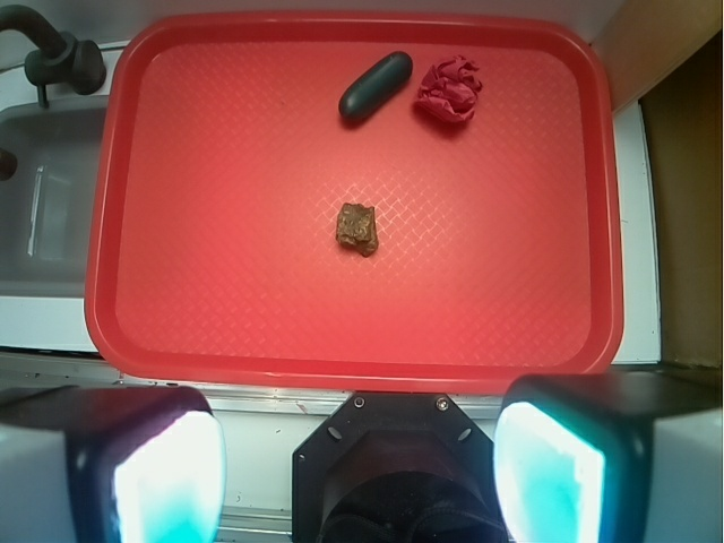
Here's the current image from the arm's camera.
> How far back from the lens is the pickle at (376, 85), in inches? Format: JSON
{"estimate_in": 11.6}
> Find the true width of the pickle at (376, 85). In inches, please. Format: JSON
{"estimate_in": 1.1}
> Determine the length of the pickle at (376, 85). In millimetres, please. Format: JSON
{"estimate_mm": 74}
